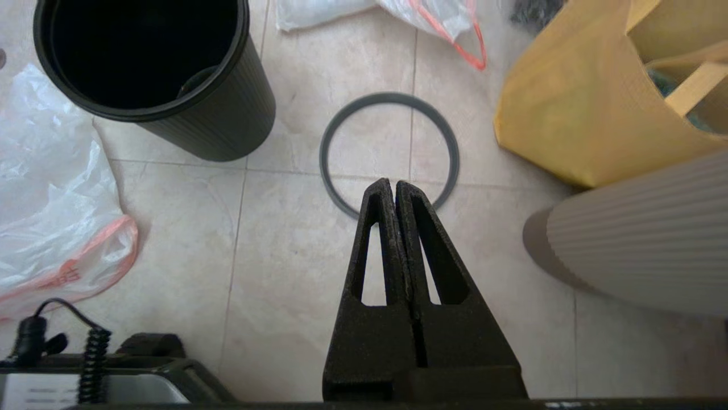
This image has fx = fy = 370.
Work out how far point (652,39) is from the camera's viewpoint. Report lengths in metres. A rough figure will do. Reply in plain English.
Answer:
Point (652,39) sits 0.46 metres from the camera.
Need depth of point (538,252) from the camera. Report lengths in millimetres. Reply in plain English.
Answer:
In camera coordinates, point (538,252) has a depth of 617 millimetres.
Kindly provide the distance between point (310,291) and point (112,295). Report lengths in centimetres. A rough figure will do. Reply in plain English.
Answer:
A string stretched from point (310,291) to point (112,295) would measure 36 centimetres.
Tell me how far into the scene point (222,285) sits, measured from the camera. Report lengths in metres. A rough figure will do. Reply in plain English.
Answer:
The distance from the camera to point (222,285) is 0.64 metres.
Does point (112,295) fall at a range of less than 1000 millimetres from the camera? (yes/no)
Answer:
Yes
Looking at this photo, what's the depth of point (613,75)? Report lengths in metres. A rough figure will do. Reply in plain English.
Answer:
Relative to the camera, point (613,75) sits at a depth of 0.42 metres.
